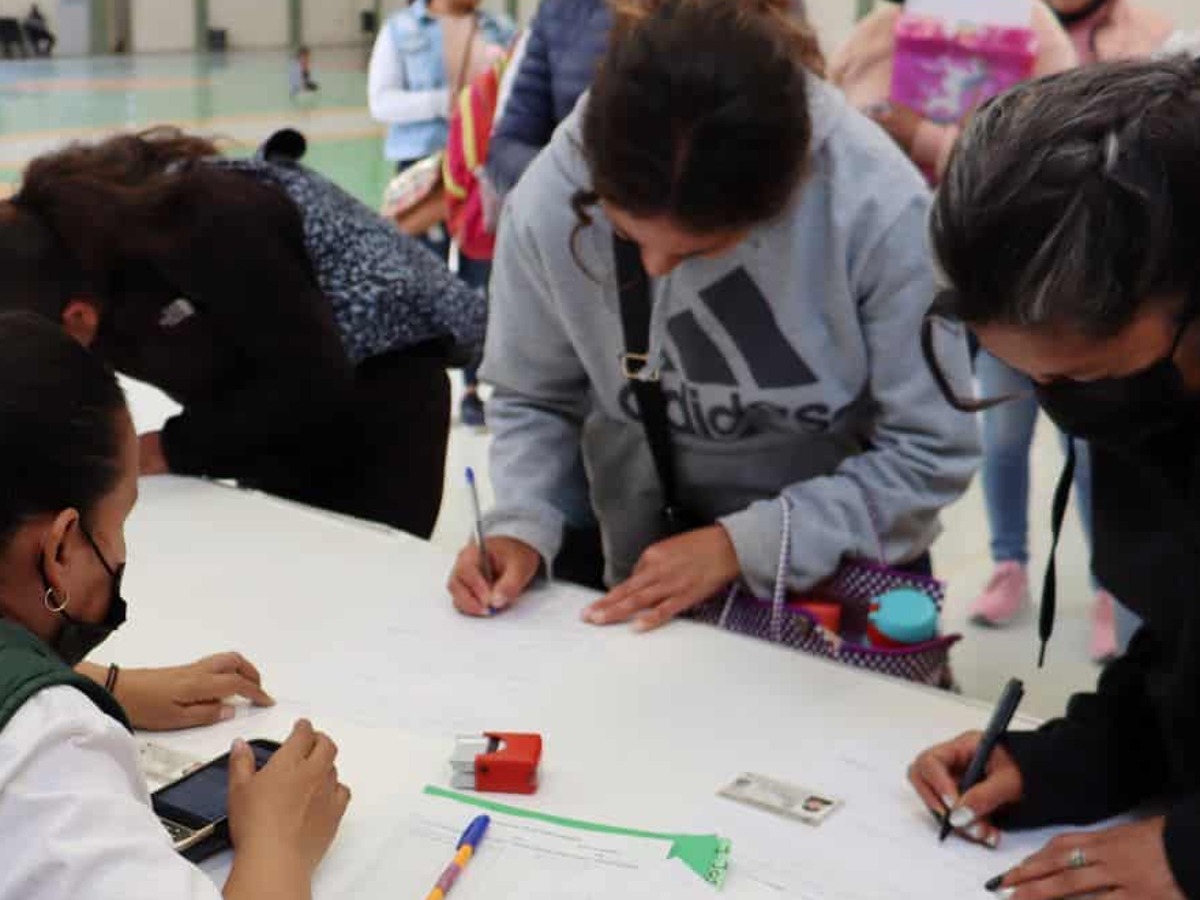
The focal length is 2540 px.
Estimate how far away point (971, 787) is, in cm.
173.9
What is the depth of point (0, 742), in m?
1.446
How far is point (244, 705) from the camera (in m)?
2.010
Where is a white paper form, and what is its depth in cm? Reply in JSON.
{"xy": [936, 897], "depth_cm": 165.8}
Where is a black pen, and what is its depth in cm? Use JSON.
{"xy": [986, 747], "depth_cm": 175.1}
